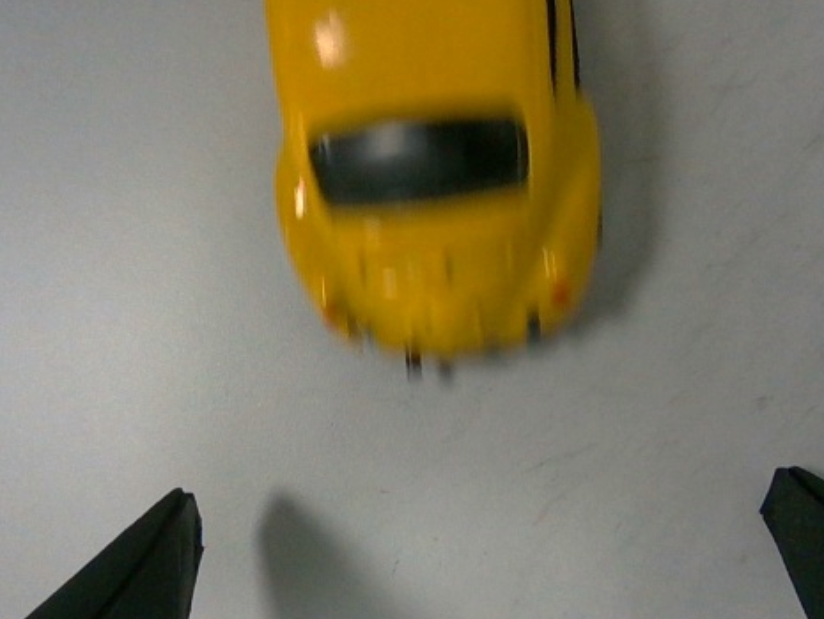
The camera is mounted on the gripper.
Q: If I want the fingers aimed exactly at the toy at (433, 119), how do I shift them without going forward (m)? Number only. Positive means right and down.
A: (-0.004, -0.051)
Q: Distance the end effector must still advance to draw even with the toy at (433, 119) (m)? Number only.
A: 0.007
